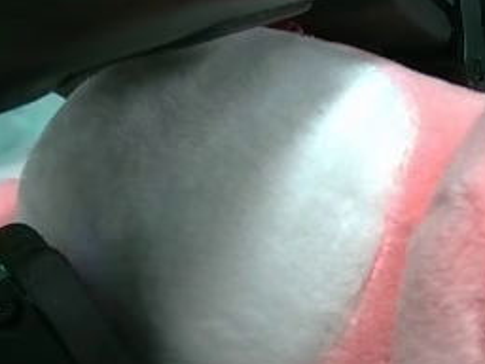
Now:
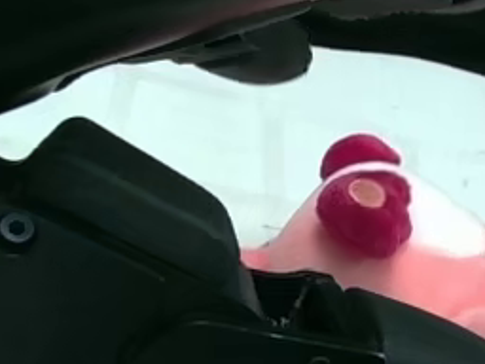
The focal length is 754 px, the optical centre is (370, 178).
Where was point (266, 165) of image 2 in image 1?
hidden
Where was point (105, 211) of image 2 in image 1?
on the gripper
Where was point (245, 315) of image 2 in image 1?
on the gripper
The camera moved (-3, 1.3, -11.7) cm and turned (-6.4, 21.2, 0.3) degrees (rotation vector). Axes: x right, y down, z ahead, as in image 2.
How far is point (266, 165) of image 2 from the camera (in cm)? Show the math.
In image 1: hidden, so can't triangulate
Estimated depth: about 42.5 cm
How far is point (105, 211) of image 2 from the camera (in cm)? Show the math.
In image 1: it moves with the camera, so can't triangulate
Estimated depth: about 8.8 cm
